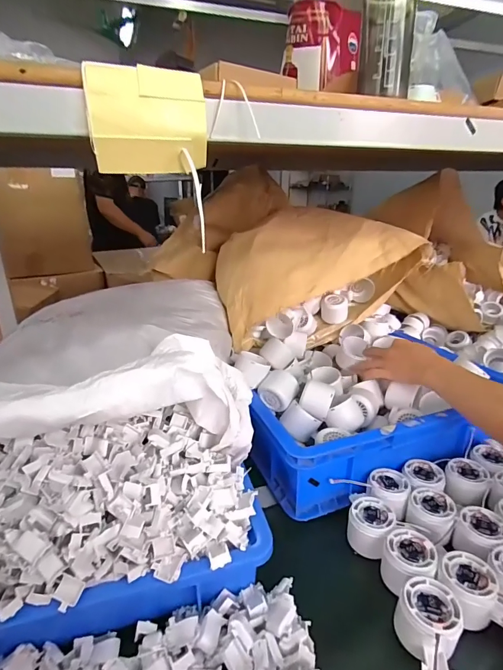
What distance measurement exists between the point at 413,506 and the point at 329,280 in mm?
419

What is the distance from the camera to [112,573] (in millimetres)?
374

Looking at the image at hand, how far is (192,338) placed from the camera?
1.560ft

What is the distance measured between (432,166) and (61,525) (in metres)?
1.008

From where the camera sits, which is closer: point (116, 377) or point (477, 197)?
point (116, 377)

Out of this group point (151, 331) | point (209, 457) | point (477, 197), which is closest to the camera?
point (209, 457)

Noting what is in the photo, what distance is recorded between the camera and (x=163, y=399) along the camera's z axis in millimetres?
396

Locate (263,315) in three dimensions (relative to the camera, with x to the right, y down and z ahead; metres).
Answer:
(0.024, -0.038, 0.737)

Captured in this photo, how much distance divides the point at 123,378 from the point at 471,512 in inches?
18.44

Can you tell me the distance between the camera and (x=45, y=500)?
1.249ft

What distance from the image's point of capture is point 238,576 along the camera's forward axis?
0.427 meters

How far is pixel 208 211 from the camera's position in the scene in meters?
1.007

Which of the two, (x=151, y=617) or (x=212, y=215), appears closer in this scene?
(x=151, y=617)

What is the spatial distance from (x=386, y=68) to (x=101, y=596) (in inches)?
27.40

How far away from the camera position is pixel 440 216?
3.651 ft

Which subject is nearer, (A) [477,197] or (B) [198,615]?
(B) [198,615]

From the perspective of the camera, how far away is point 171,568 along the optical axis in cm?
37.5

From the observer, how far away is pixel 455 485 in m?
0.548

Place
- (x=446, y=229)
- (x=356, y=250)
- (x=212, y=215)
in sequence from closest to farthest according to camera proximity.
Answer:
(x=356, y=250)
(x=212, y=215)
(x=446, y=229)

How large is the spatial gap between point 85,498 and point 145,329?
23.6 cm

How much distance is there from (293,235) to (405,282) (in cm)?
32.7

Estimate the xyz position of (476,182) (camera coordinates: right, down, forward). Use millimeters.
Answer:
(1297, -883, 2192)

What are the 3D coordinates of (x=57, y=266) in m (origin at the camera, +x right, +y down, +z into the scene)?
(-0.801, -0.282, 1.569)
